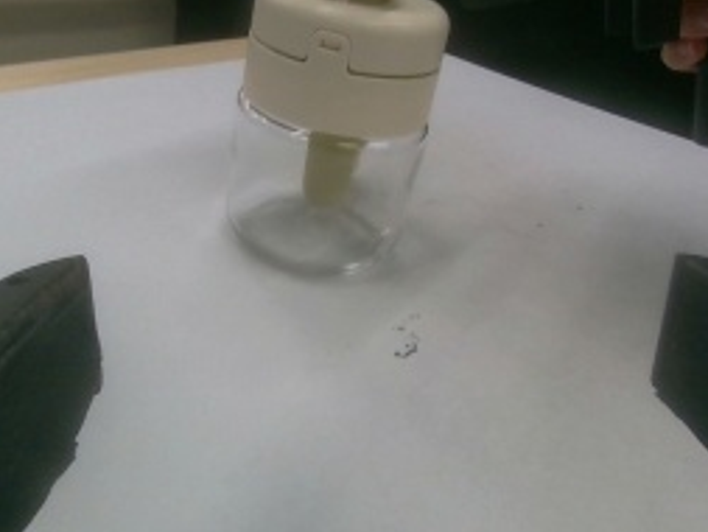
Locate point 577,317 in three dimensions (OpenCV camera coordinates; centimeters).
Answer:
(10.4, 2.4, 29.1)

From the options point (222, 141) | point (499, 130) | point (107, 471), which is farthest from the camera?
point (499, 130)

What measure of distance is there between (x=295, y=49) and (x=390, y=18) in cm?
3.6

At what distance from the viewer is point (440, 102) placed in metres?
0.515

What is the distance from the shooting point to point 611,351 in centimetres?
27.6

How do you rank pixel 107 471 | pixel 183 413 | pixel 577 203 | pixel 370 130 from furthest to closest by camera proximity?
1. pixel 577 203
2. pixel 370 130
3. pixel 183 413
4. pixel 107 471

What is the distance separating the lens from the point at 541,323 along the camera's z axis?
0.924 ft

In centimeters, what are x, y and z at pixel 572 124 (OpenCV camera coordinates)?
(18.7, -12.2, 52.9)

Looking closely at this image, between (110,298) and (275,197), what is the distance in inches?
3.06

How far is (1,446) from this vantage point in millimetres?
64

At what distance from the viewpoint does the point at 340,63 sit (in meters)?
0.214

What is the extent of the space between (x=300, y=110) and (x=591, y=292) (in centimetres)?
17.8

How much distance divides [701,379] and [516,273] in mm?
228

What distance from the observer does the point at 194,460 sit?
185 mm

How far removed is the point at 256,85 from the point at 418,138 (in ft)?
0.229

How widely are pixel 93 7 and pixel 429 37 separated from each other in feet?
5.425

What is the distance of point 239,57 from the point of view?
58.3 cm

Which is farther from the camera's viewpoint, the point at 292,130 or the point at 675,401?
the point at 292,130

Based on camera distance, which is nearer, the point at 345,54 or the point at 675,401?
the point at 675,401

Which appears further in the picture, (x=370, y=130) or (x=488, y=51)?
(x=488, y=51)

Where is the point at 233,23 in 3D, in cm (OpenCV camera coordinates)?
(-27.5, -55.3, 134.8)

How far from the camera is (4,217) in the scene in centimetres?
26.2

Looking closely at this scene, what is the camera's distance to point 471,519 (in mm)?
190
